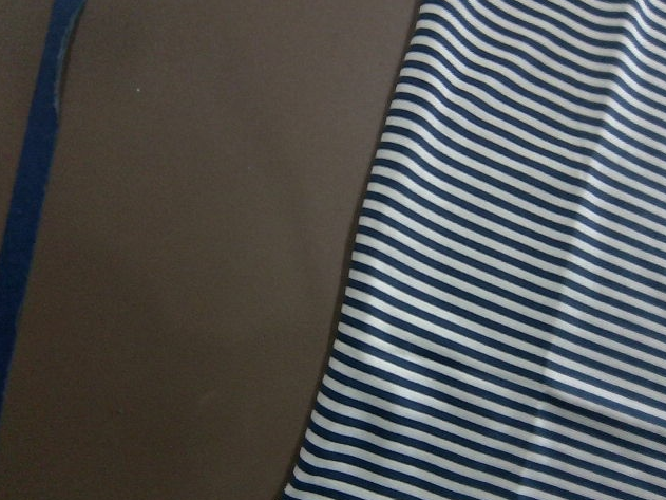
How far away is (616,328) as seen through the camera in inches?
7.63

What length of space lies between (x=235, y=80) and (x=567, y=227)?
0.451 ft

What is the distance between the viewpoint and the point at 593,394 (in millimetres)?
190

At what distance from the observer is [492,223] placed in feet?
0.611

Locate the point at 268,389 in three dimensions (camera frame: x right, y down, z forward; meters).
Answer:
(-0.023, 0.049, 0.172)

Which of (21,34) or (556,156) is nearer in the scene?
(21,34)

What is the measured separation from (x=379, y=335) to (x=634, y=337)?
0.347 feet

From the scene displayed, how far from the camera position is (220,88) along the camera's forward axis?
175 mm

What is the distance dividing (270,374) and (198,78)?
107 millimetres

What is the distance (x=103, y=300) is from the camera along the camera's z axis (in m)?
0.163

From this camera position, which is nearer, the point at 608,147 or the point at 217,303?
the point at 217,303

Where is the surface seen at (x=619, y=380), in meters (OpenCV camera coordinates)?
(0.113, 0.051, 0.192)

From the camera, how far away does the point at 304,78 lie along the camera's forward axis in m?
0.179

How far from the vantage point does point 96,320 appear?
0.531ft

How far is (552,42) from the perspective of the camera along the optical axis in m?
0.198

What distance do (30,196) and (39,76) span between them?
41 millimetres

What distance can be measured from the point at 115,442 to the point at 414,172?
0.138 metres

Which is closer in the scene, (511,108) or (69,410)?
(69,410)

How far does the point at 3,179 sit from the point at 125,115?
4.6 centimetres

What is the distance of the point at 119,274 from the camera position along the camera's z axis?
0.164 m

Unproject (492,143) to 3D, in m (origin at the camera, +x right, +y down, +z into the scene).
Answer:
(0.061, -0.041, 0.189)
